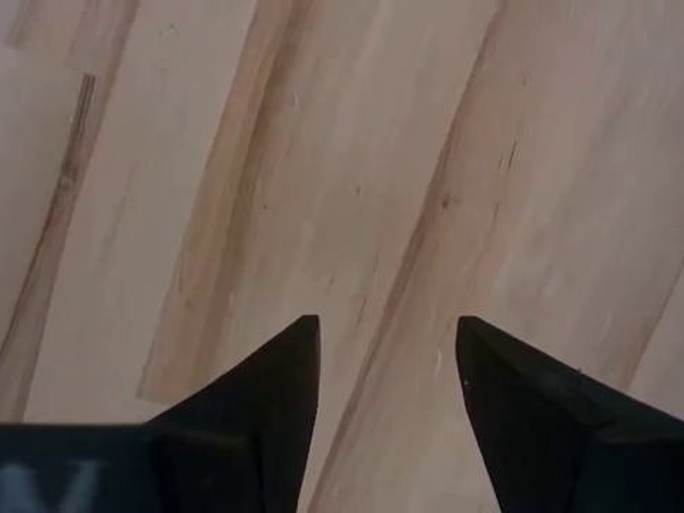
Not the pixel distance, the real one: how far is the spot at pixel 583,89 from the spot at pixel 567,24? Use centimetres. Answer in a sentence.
Measured point to point, the spot at pixel 583,89 and the spot at pixel 567,24 are 2.8 centimetres apart.
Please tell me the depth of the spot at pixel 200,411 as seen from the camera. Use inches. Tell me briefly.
The spot at pixel 200,411 sits 2.5 inches from the camera.
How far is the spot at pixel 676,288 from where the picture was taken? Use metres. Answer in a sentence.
In camera coordinates, the spot at pixel 676,288 has a depth of 0.227 metres.
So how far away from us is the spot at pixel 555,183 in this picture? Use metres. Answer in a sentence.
Relative to the camera, the spot at pixel 555,183 sits at a depth of 0.210 metres.
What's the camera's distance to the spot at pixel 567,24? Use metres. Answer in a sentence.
The spot at pixel 567,24 lies at roughly 0.199 metres from the camera.
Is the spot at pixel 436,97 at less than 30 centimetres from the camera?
yes
